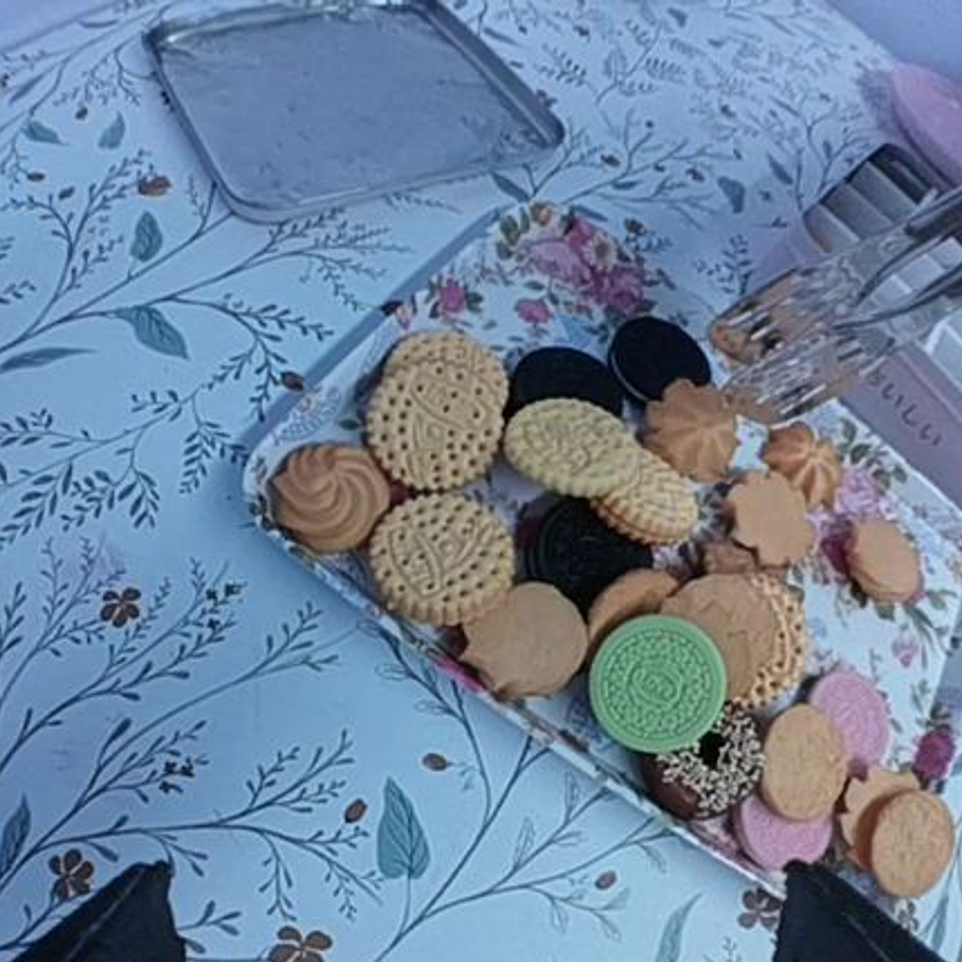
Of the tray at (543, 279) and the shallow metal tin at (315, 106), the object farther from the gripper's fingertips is the shallow metal tin.
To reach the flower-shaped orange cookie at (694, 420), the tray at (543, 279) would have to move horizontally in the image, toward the right.
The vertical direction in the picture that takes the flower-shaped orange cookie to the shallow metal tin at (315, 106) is up.
